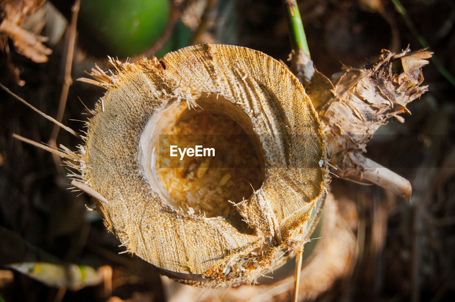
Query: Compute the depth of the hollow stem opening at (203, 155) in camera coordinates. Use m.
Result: Approximately 0.128 m.
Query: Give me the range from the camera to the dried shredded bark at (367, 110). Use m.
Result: 0.112 m, roughly.
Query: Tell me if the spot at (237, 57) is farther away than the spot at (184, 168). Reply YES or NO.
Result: NO
